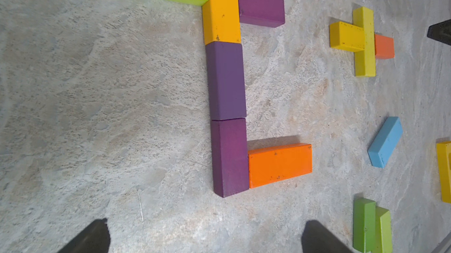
[INFO] breadth of the purple crossbar block at (226, 77) (cm): 3.1
[INFO] the orange foot block at (279, 162) / the purple crossbar block at (226, 77) distance (cm): 9.3
[INFO] more distant of the purple crossbar block at (226, 77) / the orange foot block at (279, 162): orange foot block
